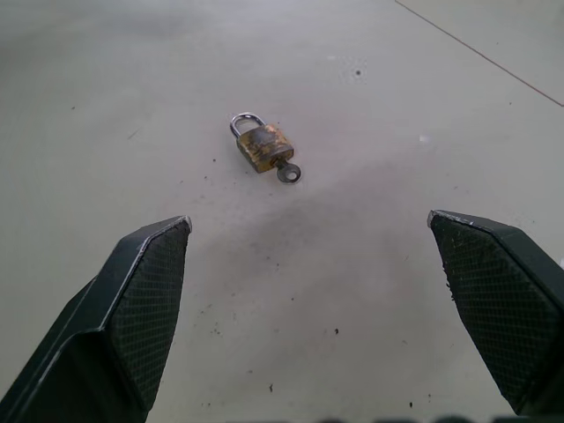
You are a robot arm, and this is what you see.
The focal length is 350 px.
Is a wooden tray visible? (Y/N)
N
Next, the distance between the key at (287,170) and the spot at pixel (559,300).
about 14.0 centimetres
